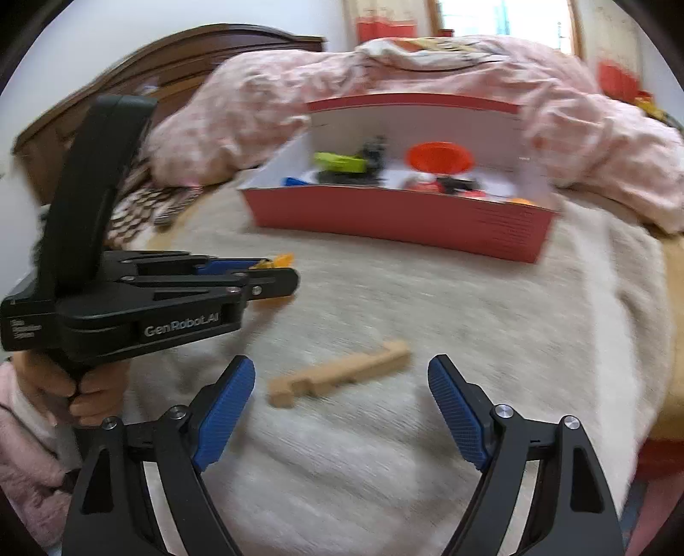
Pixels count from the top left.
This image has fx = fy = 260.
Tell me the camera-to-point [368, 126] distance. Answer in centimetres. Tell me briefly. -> Around 29.3 centimeters.
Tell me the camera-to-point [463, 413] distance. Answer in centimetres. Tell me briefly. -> Around 7.5 centimeters.
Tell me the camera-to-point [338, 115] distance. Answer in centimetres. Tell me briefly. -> Around 29.1 centimeters.
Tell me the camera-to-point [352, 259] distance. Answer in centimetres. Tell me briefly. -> Around 20.5 centimeters.
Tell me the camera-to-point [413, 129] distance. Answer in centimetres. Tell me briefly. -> Around 27.4 centimeters.
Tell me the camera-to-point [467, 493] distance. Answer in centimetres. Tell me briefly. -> Around 8.1 centimeters.
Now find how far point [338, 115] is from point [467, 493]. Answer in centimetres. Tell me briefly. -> Around 38.7 centimeters, point to point.
